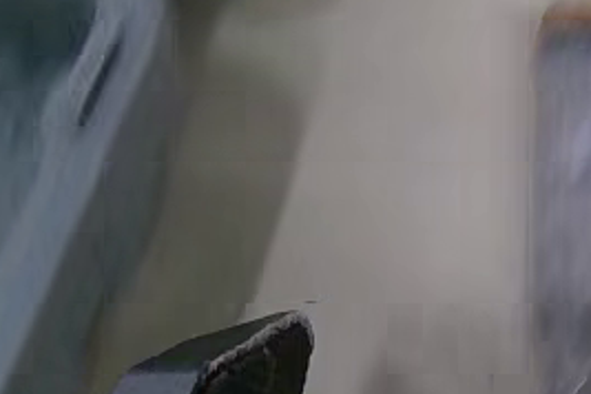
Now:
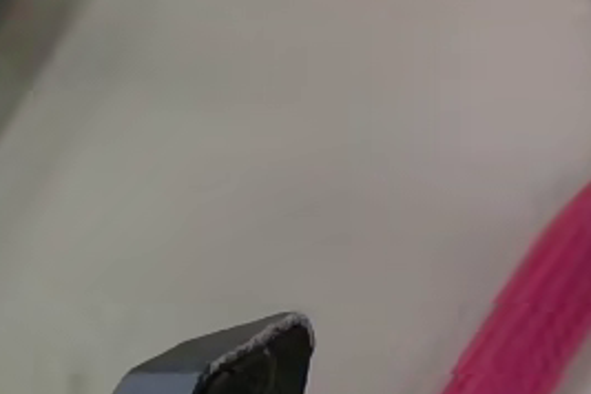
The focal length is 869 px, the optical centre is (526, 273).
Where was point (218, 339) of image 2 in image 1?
on the gripper
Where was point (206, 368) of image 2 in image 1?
on the gripper
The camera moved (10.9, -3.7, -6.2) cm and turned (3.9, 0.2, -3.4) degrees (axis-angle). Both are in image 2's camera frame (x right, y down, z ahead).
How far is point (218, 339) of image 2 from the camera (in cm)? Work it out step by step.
Match in image 1: it moves with the camera, so can't triangulate
Estimated depth ~ 8.8 cm
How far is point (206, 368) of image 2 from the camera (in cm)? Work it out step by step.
Match in image 1: it moves with the camera, so can't triangulate
Estimated depth ~ 7.4 cm
